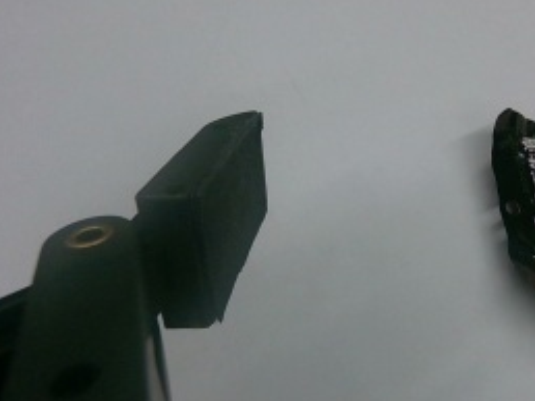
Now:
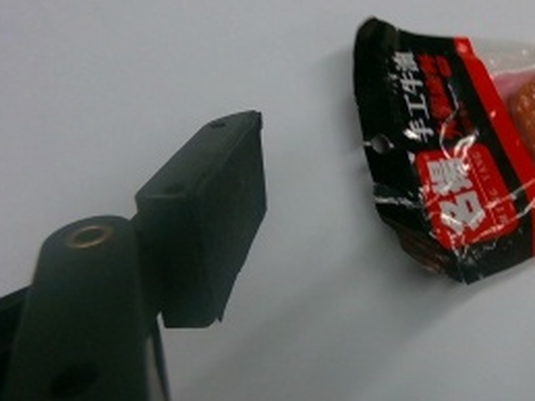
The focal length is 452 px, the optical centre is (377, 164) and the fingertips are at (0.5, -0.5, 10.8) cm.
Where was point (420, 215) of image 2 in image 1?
out of view
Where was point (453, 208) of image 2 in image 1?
out of view
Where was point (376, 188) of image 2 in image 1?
[509, 242]
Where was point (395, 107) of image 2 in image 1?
[523, 179]
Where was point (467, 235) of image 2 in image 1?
out of view
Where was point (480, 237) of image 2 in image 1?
out of view
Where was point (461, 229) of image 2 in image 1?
out of view
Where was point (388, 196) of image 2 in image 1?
[519, 250]
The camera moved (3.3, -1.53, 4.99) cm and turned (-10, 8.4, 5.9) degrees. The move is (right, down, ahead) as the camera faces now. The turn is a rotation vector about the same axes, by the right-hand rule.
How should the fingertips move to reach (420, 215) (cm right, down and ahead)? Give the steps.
In image 1: out of view, so can't triangulate
Estimated depth ≈ 16.7 cm
Right of the camera = (x − centre x) × depth / focal length = (420 − 377) × 16.7 / 452 = 1.6 cm
Down from the camera = (y − centre y) × depth / focal length = (215 − 164) × 16.7 / 452 = 1.9 cm
Offset = (right, down, depth) − fingertips = (1.6, 1.9, 16.7) − (0.5, -0.5, 10.8) = (1.1, 2.4, 5.9) cm
Is that point where the fingertips would close? no
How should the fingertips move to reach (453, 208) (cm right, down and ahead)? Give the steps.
In image 1: out of view, so can't triangulate
Estimated depth ≈ 16.8 cm
Right of the camera = (x − centre x) × depth / focal length = (453 − 377) × 16.8 / 452 = 2.8 cm
Down from the camera = (y − centre y) × depth / focal length = (208 − 164) × 16.8 / 452 = 1.6 cm
Offset = (right, down, depth) − fingertips = (2.8, 1.6, 16.8) − (0.5, -0.5, 10.8) = (2.3, 2.1, 6.0) cm
Is that point where the fingertips would close? no
